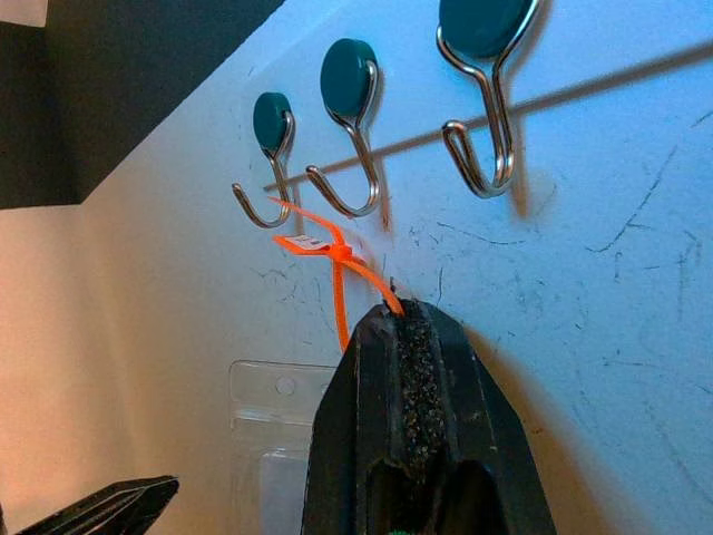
From where this photo was taken, how far away is point x=635, y=221 (centimetres)? Format: JSON
=> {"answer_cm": 7.5}
If I'm looking through this camera, how far away is point x=341, y=431 (centimetres)? Format: JSON
=> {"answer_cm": 7.1}
How far away from the viewer does point x=535, y=332 sit (centimetres)? Format: JSON
=> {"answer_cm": 9.2}
Camera-to-point x=339, y=379 range (centimetres)? Format: JSON
=> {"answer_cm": 8.1}
Looking at this photo, what's the depth of point x=660, y=421 (centimetres)? Format: JSON
=> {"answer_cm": 7.7}
Find the distance between point x=607, y=513 and the camera. Use centimetres. Format: JSON
=> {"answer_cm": 8.6}
What's the straight distance from point x=607, y=513 over to point x=535, y=332 (centimetres)? Format: JSON
=> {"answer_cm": 3.6}
Please report the distance between the lens and point x=492, y=113. Use centimetres. Format: JSON
=> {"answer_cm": 8.6}
